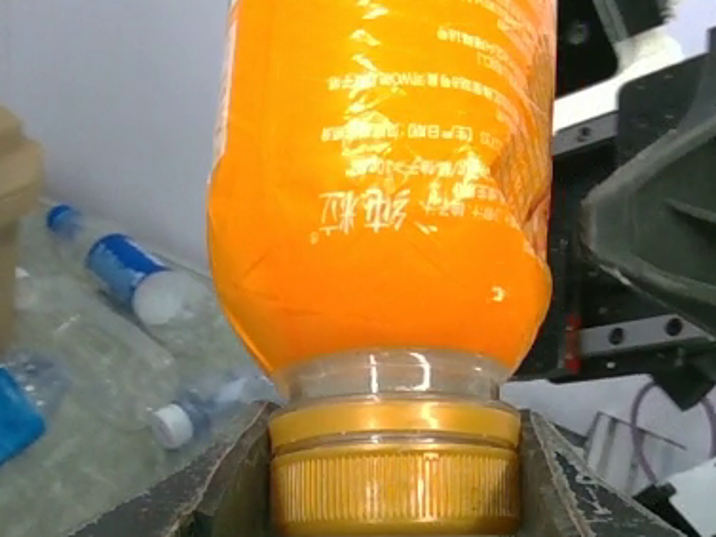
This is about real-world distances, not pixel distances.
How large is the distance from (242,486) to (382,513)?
2.0 cm

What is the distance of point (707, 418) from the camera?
76.7cm

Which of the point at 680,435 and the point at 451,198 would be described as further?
the point at 680,435

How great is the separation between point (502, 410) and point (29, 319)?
2.270ft

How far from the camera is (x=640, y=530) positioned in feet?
0.282

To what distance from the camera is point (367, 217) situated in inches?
4.84

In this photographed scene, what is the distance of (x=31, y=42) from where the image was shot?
893mm

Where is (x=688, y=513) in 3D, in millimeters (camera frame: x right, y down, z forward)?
(208, 154, 488)

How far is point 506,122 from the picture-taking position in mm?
132

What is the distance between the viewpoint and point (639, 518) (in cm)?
9.0

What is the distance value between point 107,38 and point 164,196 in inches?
6.49

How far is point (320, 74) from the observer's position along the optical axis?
130 mm

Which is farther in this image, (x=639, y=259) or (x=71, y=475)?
(x=71, y=475)

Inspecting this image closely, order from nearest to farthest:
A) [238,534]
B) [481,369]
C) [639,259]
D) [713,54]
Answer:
[238,534]
[481,369]
[639,259]
[713,54]

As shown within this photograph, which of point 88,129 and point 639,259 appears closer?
point 639,259

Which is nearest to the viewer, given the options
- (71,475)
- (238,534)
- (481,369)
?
(238,534)

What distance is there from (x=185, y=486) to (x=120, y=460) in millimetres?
566

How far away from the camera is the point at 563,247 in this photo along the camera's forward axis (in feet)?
0.911

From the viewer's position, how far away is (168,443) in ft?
2.093

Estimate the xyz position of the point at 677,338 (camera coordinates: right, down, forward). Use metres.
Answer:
(0.098, 0.022, 0.243)

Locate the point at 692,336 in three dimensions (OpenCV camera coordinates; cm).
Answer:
(10.2, 2.1, 24.0)

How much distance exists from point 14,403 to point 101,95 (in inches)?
15.24
